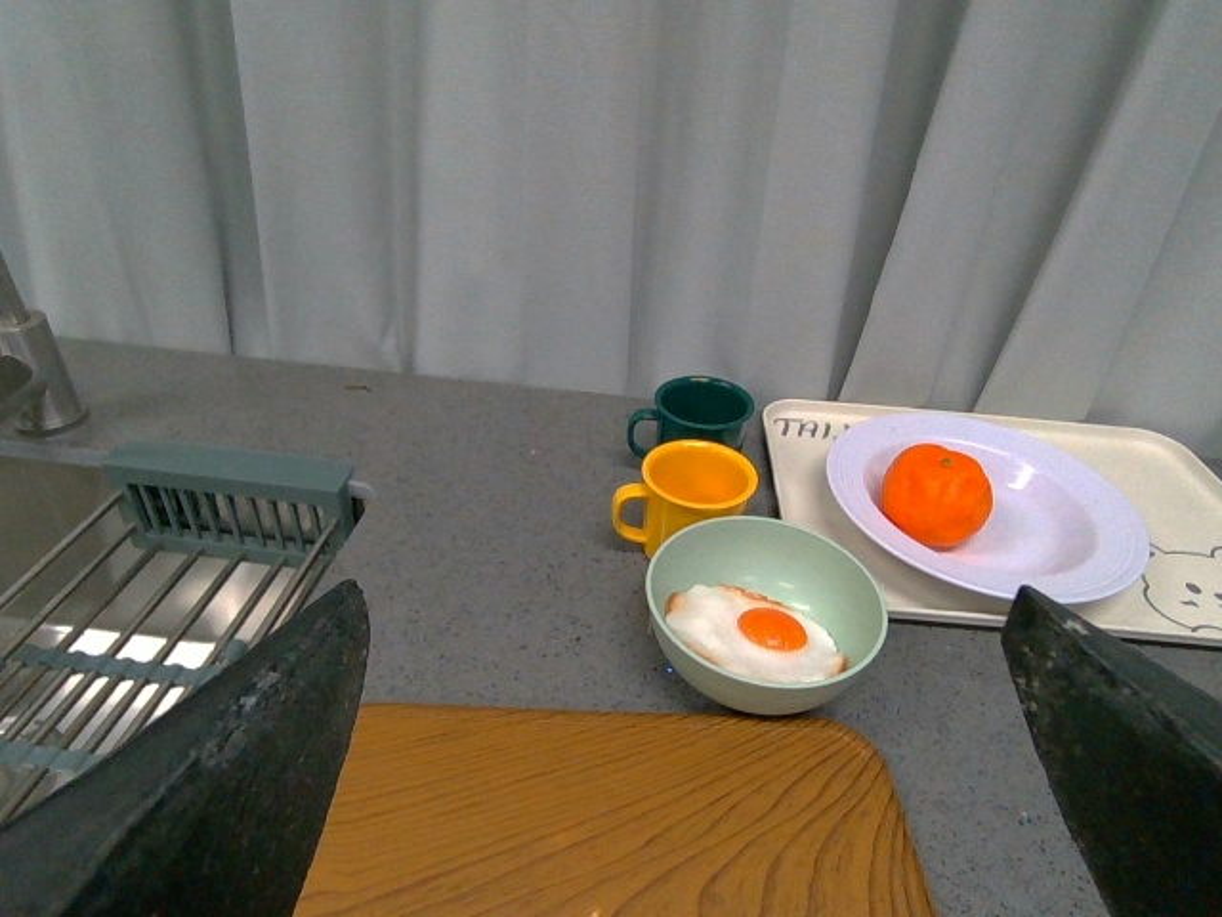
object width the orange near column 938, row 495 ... 74 mm
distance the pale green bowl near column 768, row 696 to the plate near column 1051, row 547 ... 312 mm
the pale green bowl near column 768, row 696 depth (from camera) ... 385 mm
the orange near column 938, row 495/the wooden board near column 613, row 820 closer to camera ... the wooden board
